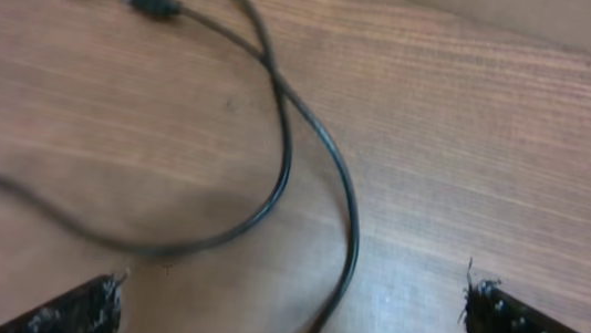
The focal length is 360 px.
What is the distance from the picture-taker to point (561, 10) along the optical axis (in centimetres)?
22.1

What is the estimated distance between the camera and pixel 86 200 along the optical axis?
190mm

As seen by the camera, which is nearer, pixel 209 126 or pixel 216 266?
pixel 216 266

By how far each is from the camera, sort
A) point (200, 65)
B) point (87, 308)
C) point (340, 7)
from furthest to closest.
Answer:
point (340, 7) > point (200, 65) > point (87, 308)

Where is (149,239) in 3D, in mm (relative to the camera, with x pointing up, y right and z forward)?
(-38, -75, 185)

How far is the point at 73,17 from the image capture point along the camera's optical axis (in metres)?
0.228

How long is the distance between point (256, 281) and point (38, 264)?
0.357 feet

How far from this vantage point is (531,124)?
220 millimetres

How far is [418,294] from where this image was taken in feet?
0.598

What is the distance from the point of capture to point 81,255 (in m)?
0.181

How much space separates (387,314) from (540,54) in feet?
0.654

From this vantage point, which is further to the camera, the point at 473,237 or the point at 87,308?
the point at 473,237

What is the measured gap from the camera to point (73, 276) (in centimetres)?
17.7

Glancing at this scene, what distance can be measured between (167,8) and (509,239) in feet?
0.810

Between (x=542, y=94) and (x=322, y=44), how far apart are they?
145 millimetres

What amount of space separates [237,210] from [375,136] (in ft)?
0.296

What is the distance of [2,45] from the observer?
0.219 meters

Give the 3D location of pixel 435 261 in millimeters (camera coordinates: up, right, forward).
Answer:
(-50, 74, 188)

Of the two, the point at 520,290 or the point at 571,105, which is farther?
the point at 571,105

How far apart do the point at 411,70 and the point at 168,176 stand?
0.526 feet

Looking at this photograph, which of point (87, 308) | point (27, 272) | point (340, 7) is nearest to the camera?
point (87, 308)

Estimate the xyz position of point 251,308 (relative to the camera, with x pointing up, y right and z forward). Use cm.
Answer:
(-7.0, -2.2, 17.6)

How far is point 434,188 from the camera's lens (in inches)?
7.96
